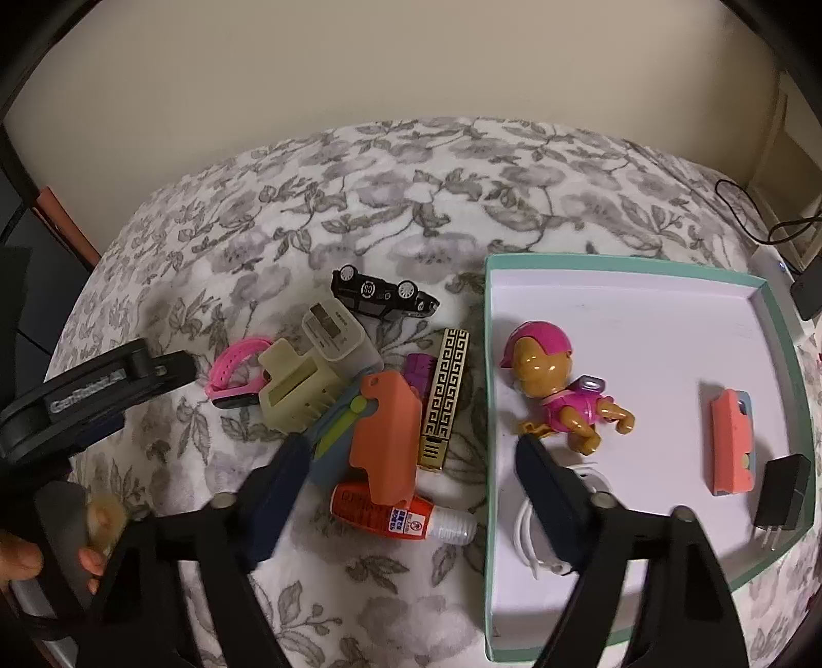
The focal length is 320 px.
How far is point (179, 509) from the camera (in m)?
0.174
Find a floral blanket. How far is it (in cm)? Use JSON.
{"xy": [360, 206], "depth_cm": 27.9}
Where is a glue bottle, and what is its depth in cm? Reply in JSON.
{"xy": [401, 517], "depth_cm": 14.2}
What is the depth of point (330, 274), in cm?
24.7
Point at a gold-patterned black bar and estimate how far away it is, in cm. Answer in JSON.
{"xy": [446, 396], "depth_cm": 16.7}
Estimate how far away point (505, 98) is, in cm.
32.0
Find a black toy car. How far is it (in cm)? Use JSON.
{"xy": [383, 296], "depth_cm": 19.3}
